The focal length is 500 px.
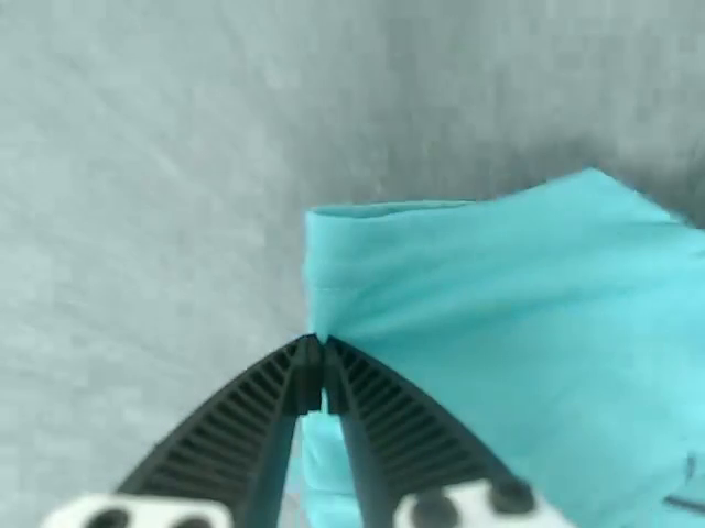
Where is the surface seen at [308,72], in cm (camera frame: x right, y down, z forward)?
(-1.6, -7.5, 19.5)

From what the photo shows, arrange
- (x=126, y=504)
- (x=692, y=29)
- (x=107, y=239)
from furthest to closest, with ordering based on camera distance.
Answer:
1. (x=107, y=239)
2. (x=692, y=29)
3. (x=126, y=504)

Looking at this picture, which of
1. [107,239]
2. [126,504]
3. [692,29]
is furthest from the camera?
[107,239]

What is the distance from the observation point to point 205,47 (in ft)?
0.657

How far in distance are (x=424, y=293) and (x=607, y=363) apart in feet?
0.215

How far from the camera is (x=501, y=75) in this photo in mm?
184

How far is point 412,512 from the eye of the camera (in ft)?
0.236

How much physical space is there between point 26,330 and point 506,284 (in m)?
0.203

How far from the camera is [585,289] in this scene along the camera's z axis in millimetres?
161

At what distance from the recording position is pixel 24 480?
22.1cm

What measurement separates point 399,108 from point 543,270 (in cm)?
8.1

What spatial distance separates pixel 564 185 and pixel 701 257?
1.91 inches

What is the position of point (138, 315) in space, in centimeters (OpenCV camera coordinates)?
(-9.0, 2.1, 21.1)

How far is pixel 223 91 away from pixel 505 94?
0.360 ft

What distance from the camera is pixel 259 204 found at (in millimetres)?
201

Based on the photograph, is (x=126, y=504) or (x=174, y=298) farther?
(x=174, y=298)

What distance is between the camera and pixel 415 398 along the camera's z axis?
0.105m

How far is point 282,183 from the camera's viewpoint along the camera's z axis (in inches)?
7.83

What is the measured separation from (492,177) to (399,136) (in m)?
0.039

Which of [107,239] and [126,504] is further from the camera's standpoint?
[107,239]

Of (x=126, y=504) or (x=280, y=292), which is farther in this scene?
(x=280, y=292)

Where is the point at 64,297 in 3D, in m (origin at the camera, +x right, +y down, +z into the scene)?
(-0.124, 0.014, 0.216)

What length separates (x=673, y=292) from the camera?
6.30 inches
